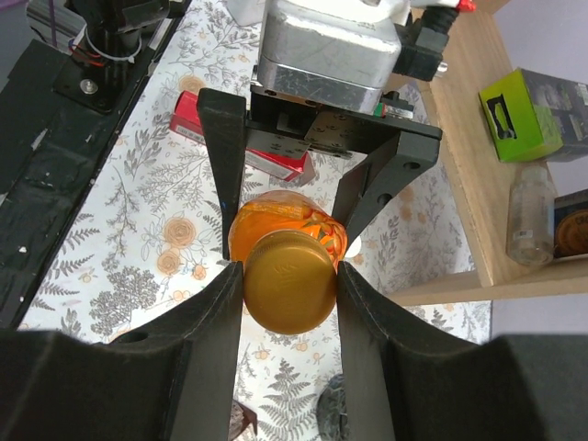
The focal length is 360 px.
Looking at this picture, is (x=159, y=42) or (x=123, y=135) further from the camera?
(x=159, y=42)

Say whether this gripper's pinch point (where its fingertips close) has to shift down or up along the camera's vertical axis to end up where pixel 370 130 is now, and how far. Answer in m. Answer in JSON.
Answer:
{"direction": "up", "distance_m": 0.065}

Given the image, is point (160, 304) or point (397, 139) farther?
point (160, 304)

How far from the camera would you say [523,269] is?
0.411 meters

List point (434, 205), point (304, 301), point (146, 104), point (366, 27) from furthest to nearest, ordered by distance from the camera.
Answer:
point (434, 205), point (146, 104), point (304, 301), point (366, 27)

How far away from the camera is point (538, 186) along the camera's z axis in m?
0.412

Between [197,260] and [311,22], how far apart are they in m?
0.396

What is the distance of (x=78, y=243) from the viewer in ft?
1.334

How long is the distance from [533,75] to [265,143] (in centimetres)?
38.3

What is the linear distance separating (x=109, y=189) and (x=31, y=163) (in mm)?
85

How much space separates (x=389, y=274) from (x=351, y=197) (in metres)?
0.409

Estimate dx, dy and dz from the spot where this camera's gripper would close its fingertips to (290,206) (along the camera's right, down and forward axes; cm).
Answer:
(-0.1, -2.9, 4.6)

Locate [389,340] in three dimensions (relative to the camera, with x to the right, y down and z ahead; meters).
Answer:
(0.019, 0.023, 0.071)

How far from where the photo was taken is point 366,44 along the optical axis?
0.105 m

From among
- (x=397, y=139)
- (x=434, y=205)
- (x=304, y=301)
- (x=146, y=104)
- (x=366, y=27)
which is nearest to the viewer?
(x=366, y=27)

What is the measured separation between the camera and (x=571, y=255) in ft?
1.347

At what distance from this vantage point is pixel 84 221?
16.32 inches

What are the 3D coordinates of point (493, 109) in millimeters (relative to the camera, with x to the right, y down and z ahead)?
(243, -140, 435)

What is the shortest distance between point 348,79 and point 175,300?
39.0cm

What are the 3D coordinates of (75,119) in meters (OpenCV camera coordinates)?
(-0.269, -0.129, 0.439)

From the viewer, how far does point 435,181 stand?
2.317ft

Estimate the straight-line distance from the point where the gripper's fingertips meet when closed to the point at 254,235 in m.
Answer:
0.040

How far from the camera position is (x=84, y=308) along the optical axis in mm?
394

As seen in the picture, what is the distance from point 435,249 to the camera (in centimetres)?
66.1

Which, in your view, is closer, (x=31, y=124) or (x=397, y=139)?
(x=397, y=139)

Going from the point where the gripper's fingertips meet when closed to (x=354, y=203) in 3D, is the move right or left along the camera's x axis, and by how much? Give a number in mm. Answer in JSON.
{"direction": "right", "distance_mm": 36}

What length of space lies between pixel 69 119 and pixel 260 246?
16.16 inches
